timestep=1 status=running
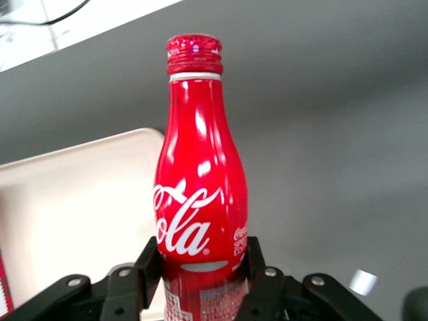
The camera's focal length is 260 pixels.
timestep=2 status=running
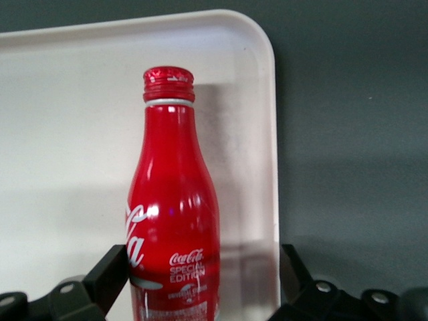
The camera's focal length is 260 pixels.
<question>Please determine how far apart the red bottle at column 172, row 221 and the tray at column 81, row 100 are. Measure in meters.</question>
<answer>0.118 m</answer>
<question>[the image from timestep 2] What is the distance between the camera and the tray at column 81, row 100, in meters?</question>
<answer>0.182 m</answer>
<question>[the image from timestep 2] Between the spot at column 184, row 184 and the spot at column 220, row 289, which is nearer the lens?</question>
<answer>the spot at column 184, row 184</answer>
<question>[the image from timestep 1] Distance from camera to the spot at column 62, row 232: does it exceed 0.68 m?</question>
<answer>no</answer>
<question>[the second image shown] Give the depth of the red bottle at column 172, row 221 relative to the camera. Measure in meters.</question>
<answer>0.126 m</answer>
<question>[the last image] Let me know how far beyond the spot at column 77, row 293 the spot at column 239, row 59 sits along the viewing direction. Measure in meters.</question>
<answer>0.075 m</answer>
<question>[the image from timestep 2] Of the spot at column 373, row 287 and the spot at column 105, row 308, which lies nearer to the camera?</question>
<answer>the spot at column 105, row 308</answer>
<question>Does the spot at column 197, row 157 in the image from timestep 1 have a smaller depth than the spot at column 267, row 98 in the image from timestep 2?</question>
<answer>yes</answer>
